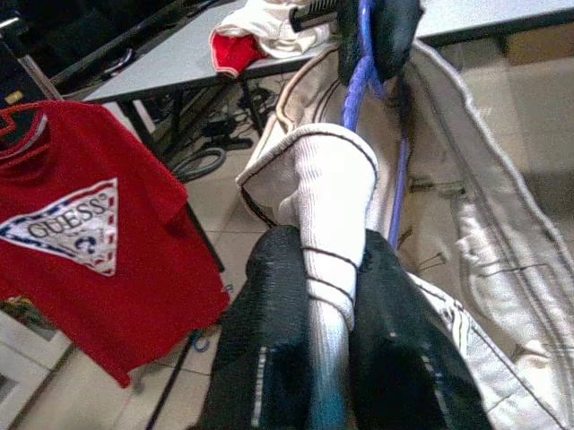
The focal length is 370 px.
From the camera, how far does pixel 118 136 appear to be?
2.104 feet

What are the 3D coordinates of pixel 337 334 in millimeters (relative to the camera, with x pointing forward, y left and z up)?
(64, -8, -21)

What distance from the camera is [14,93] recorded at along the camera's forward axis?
3.365ft

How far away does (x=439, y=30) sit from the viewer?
22.10 inches

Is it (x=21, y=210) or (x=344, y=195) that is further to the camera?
(x=21, y=210)

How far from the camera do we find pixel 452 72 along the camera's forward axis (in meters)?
0.191

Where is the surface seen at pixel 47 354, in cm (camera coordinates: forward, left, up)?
(104.4, 71.4, -40.4)

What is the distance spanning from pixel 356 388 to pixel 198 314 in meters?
0.942

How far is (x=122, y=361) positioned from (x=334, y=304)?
96.3 cm

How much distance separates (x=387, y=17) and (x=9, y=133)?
0.648m

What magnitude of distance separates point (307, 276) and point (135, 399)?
3.869 feet

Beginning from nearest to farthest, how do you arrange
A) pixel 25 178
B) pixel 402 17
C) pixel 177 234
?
pixel 402 17
pixel 25 178
pixel 177 234

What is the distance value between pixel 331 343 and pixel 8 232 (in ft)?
2.457

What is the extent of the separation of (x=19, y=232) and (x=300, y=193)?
0.731 m

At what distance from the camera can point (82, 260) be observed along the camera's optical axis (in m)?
0.711

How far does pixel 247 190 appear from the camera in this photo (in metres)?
0.121

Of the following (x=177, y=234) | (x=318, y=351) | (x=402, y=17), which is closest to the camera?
(x=318, y=351)

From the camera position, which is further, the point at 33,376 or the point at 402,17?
the point at 33,376

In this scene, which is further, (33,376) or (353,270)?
(33,376)

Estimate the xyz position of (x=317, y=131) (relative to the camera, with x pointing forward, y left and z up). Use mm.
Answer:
(88, -6, 21)

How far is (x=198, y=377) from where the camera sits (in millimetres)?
1021

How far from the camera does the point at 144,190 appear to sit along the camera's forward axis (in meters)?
0.713

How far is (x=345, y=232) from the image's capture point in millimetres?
73
